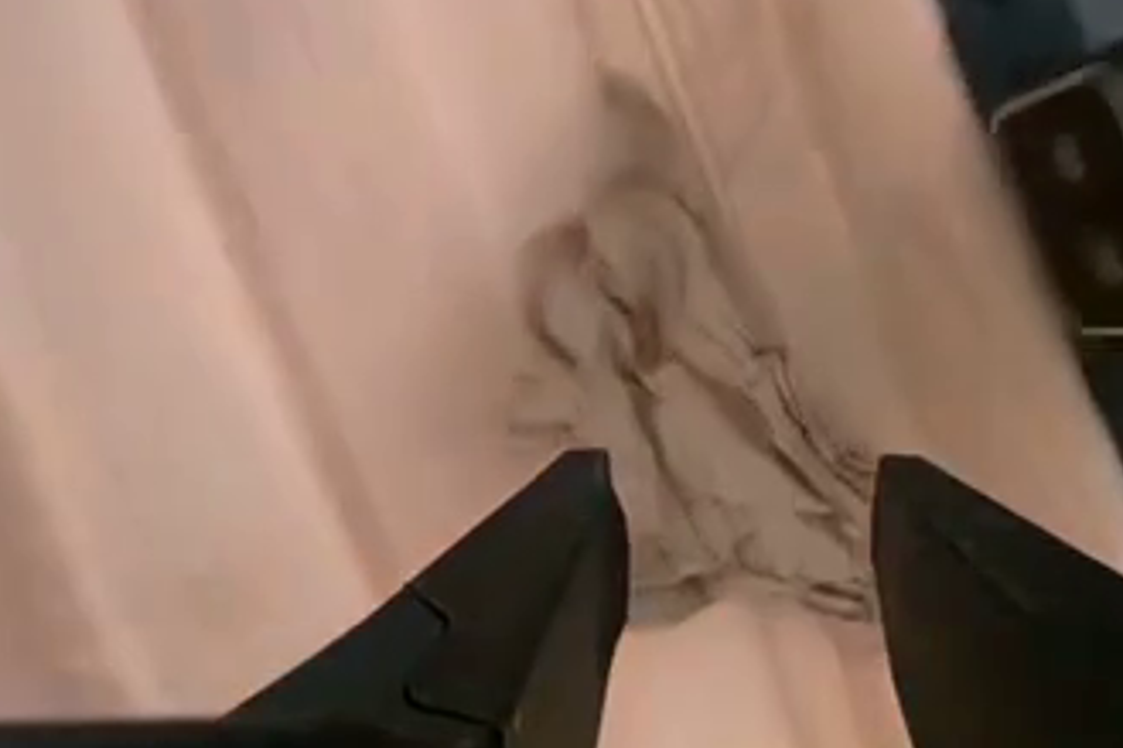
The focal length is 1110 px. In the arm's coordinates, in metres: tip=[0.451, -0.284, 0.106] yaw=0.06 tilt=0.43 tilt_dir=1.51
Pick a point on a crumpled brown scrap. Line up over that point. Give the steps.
Crumpled brown scrap: at (698, 408)
Going straight down, the gripper lands at: (684, 463)
Offset right in the picture ≈ 0.002 m
Offset up in the picture ≈ 0.010 m
Picture right, in the arm's axes = (cos(yaw), sin(yaw)) = (cos(0.06), sin(0.06)) = (0.998, 0.060)
Picture up, in the arm's axes = (-sin(yaw), cos(yaw)) = (-0.060, 0.998)
Move = offset right × picture right + offset up × picture up = 0.002 × (0.998, 0.060) + 0.010 × (-0.060, 0.998) = (0.001, 0.010) m
Target = tip + move = (0.451, -0.284) + (0.001, 0.010) = (0.452, -0.274) m
Length of the move = √(0.001² + 0.010²) = 0.010 m
Lined up to begin with (within 0.02 m)? 0.010 < 0.02, so yes
